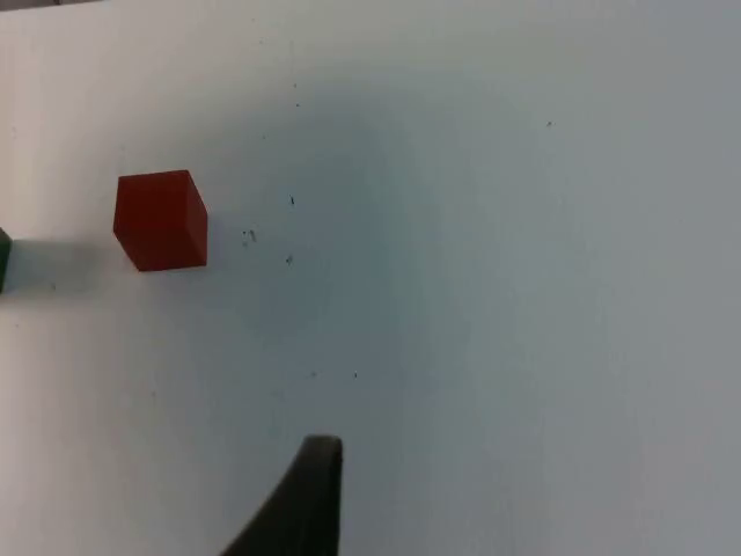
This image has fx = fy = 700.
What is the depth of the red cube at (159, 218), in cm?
49.4
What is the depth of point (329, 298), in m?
0.496
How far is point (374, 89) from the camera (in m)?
0.599
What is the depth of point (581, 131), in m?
0.559
